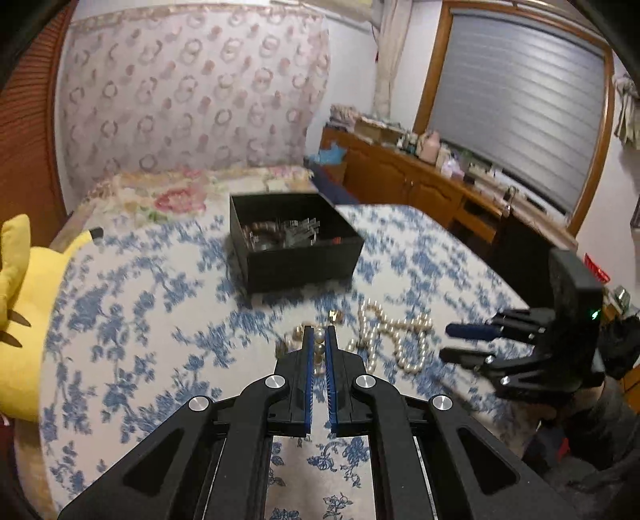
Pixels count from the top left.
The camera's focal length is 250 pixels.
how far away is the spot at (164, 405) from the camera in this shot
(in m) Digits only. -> 0.140
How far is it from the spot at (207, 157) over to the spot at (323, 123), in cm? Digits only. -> 113.8
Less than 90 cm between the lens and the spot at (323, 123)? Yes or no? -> no
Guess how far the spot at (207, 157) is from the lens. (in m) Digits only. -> 1.743
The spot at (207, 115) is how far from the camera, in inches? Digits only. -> 59.7
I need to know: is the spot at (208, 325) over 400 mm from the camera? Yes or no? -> no
